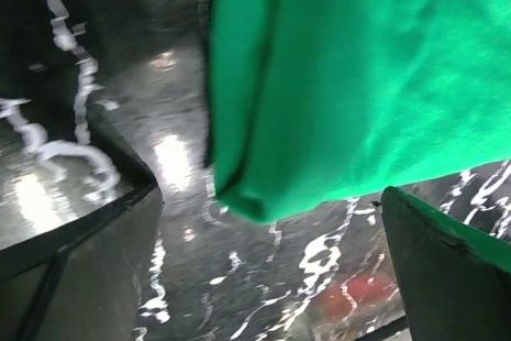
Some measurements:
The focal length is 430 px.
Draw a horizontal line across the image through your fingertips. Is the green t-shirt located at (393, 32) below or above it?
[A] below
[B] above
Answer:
B
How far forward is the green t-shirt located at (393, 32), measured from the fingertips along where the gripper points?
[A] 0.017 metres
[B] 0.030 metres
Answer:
A
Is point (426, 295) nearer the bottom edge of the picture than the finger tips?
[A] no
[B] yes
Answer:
B
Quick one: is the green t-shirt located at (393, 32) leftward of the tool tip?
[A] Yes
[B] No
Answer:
B
